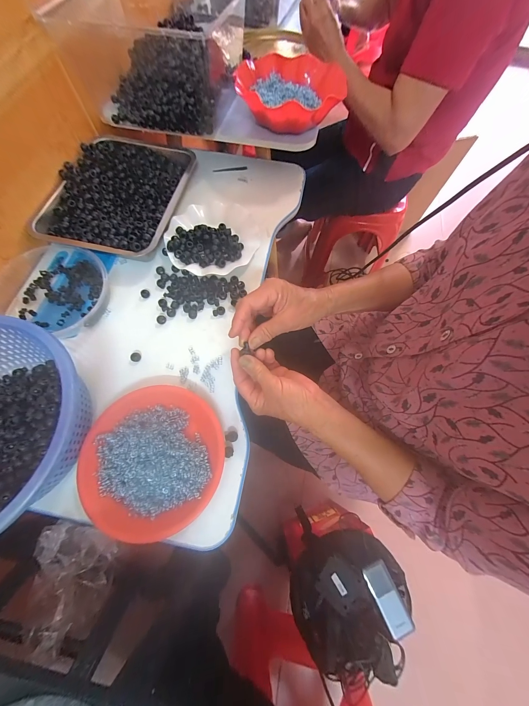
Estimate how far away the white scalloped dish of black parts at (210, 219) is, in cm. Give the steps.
Edges: (163, 240), (260, 240)
True span ≈ 19.4 cm
Span in pixels = 260 − 163 = 97 px
Focal length ≈ 250 px
Distance = focal length × true span ÷ span in pixels = 250 × 19.4 ÷ 97 = 50.0 cm
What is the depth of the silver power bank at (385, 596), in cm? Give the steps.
Edges: (371, 564), (406, 637)
True span ≈ 17.1 cm
Span in pixels = √((406 − 371)² + (637 − 564)²) = 81 px
Distance = focal length × true span ÷ span in pixels = 250 × 17.1 ÷ 81 = 52.8 cm
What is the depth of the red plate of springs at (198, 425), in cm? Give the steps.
Edges: (151, 385), (151, 543)
True span ≈ 22.4 cm
Span in pixels = 543 − 385 = 158 px
Distance = focal length × true span ÷ span in pixels = 250 × 22.4 ÷ 158 = 35.4 cm
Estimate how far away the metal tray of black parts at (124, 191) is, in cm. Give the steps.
Edges: (31, 230), (194, 155)
True span ≈ 36.7 cm
Span in pixels = √((194 − 31)² + (230 − 155)²) = 179 px
Distance = focal length × true span ÷ span in pixels = 250 × 36.7 ÷ 179 = 51.3 cm
